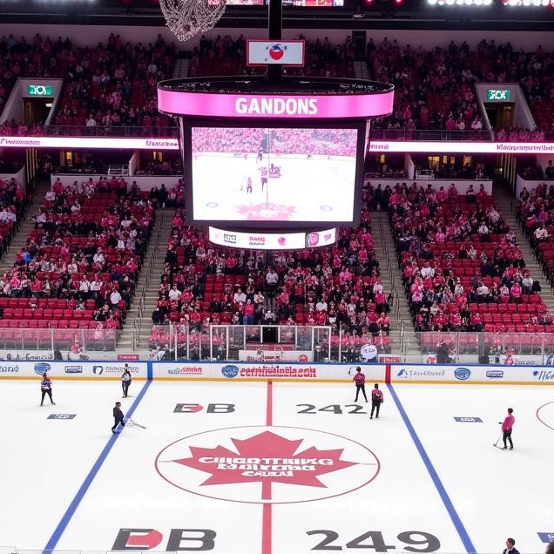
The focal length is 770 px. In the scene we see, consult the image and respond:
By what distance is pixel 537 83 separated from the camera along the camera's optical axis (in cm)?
3951

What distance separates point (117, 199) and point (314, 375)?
14122mm

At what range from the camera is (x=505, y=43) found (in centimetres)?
4135

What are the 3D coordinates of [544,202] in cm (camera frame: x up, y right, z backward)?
(338, 1221, -3538)

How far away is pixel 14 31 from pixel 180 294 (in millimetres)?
20400

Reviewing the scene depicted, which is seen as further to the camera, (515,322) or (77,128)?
(77,128)

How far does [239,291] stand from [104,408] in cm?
844

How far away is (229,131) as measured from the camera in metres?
18.5

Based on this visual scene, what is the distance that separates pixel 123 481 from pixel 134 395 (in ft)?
24.6

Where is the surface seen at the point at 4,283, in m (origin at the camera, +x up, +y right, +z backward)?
(-0.26, -10.49, -29.61)

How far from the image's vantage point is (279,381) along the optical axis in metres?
26.7

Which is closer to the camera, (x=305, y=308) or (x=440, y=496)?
(x=440, y=496)

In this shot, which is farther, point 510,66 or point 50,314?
point 510,66

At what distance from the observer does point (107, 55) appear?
39.9 meters

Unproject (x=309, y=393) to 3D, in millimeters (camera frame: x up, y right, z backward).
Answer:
(-3800, 1065, -25085)

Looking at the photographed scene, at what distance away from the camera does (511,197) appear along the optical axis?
38454 millimetres

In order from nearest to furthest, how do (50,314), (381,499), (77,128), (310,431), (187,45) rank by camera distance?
1. (381,499)
2. (310,431)
3. (50,314)
4. (77,128)
5. (187,45)

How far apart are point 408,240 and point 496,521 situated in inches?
737

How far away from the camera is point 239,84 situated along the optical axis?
17.9 meters

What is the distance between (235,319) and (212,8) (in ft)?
43.5

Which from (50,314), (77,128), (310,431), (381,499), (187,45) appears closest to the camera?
(381,499)

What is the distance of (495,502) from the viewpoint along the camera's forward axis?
16397mm

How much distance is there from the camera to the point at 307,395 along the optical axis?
24833 millimetres
